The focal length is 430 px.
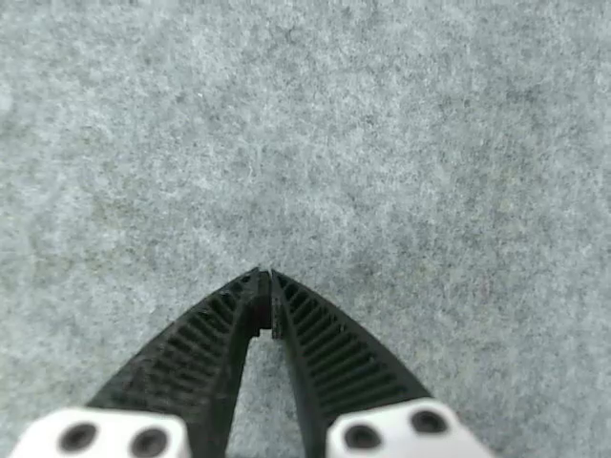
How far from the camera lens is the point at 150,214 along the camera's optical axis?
0.140 meters

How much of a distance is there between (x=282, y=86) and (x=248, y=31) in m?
0.021

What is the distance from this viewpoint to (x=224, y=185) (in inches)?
5.59

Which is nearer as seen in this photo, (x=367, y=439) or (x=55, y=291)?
(x=367, y=439)

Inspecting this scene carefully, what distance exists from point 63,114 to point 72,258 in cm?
4.6

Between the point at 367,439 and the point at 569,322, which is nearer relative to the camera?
the point at 367,439

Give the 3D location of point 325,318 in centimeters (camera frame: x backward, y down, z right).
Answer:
(-10.5, 2.3, 0.6)

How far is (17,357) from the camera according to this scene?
13.4 centimetres

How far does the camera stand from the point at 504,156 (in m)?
0.153

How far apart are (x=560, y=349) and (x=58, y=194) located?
17.4 cm

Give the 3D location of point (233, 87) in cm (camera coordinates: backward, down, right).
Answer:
(-14.5, -4.6, -2.2)

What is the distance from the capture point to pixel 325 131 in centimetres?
14.6

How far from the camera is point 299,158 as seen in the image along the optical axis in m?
0.145

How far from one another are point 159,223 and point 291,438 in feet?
0.263

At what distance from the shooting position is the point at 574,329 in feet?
0.493

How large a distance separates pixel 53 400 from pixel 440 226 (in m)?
0.136

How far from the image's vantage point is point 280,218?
5.63 inches

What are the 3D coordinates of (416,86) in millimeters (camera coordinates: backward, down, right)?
(-150, -48, 40)

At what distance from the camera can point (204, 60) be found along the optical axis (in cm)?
14.4

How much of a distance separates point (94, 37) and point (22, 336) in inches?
3.84

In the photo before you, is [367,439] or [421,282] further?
[421,282]
